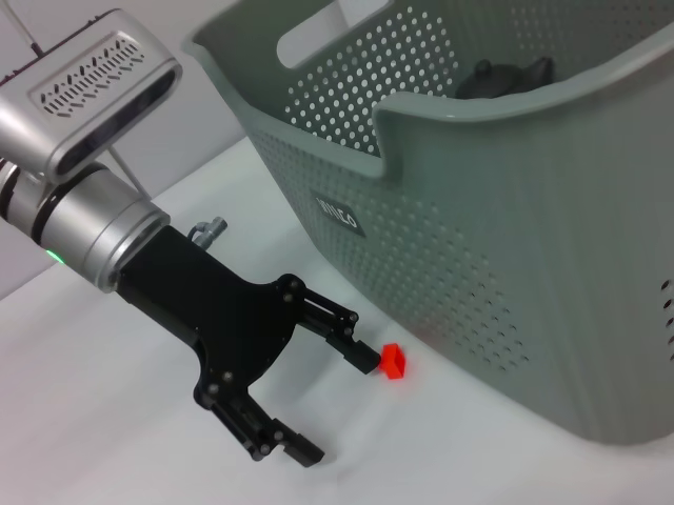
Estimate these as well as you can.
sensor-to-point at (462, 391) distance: 36cm
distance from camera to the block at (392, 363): 38cm
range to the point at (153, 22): 70cm
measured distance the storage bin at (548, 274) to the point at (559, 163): 5cm
